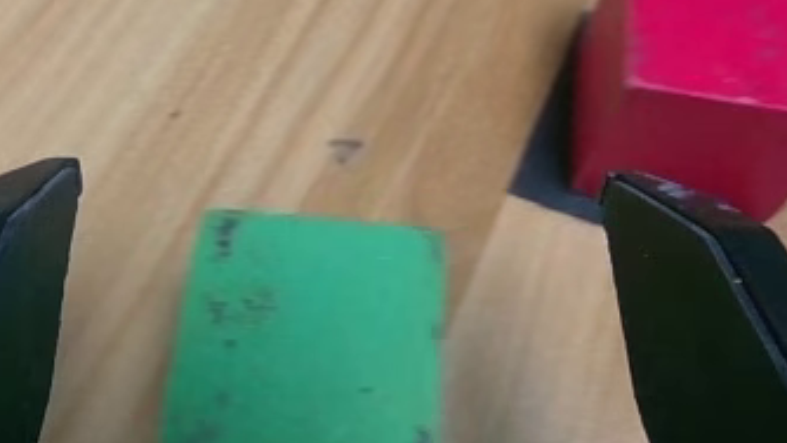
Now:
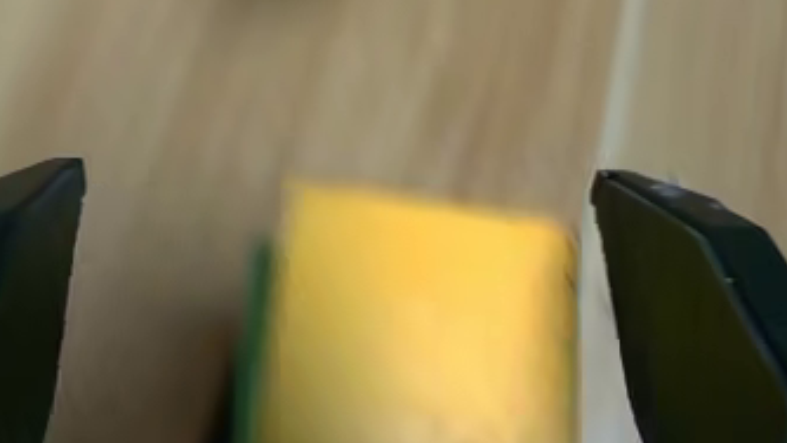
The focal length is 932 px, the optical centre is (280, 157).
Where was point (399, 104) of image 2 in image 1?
out of view
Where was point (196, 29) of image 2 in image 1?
out of view
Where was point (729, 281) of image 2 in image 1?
on the gripper
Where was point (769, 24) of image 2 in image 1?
out of view
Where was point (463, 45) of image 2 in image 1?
out of view
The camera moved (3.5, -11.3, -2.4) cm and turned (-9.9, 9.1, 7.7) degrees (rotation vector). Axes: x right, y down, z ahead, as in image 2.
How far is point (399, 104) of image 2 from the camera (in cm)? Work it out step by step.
In image 1: out of view, so can't triangulate
Depth by eye ≈ 26.4 cm
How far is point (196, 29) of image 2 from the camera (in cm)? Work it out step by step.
In image 1: out of view, so can't triangulate
Depth by eye ≈ 27.0 cm
